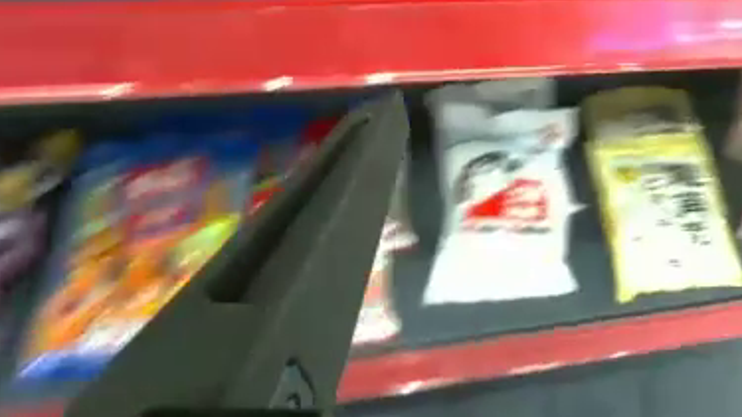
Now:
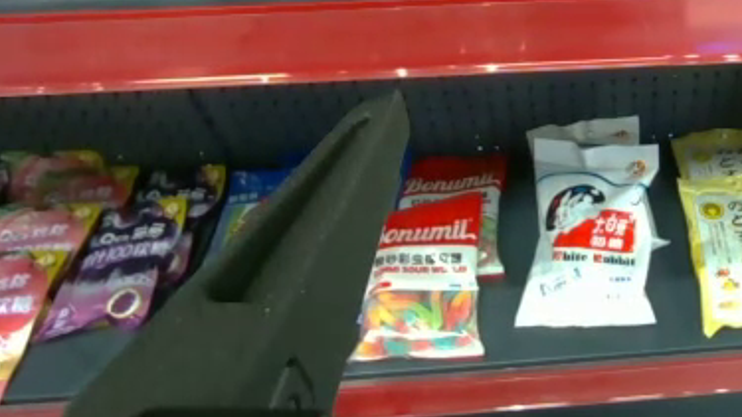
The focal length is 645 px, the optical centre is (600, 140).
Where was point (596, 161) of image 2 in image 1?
[507, 126]
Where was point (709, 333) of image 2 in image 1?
[624, 298]
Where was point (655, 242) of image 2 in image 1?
[570, 210]
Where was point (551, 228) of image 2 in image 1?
[461, 199]
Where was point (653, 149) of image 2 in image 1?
[567, 112]
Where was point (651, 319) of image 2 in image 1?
[569, 288]
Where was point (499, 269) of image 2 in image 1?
[413, 242]
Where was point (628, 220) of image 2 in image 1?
[542, 188]
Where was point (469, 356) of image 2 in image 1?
[382, 337]
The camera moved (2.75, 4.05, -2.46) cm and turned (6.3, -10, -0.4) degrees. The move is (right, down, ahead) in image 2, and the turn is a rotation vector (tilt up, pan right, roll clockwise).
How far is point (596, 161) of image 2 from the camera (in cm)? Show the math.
In image 1: (507, 126)
Lens distortion: small
Without the rotation = (507, 126) rotated by (-6.3, 10, 0.4) degrees = (620, 197)
Parallax in y = 197 - 161 = 36 px
Pixels from centre = 197 - 140 = 57 px
Depth = (focal length * move down - pixels from centre * move ahead) / parallax = (645 * 4.05 - 57 * (-2.46)) / 36 = (2612.25 - (-140.22)) / 36 = 2752.47 / 36 = 76.5 cm
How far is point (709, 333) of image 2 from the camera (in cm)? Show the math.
In image 1: (624, 298)
Lens distortion: small
Without the rotation = (624, 298) rotated by (-6.3, 10, 0.4) degrees = (740, 381)
Parallax in y = 381 - 333 = 48 px
Pixels from centre = 381 - 140 = 241 px
Depth = (focal length * move down - pixels from centre * move ahead) / parallax = (645 * 4.05 - 241 * (-2.46)) / 48 = (2612.25 - (-592.86)) / 48 = 3205.11 / 48 = 66.8 cm
